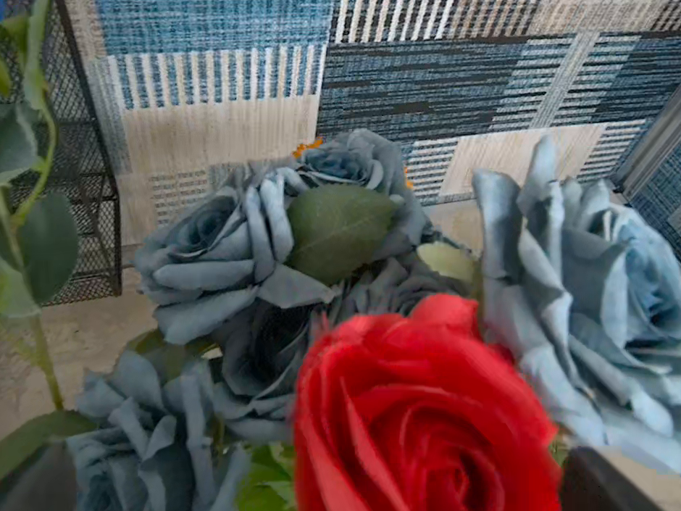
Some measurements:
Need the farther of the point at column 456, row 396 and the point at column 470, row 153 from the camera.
the point at column 470, row 153
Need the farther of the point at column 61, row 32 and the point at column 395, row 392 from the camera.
the point at column 61, row 32
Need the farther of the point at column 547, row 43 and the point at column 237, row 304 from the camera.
the point at column 547, row 43
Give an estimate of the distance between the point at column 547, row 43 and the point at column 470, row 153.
0.167 metres
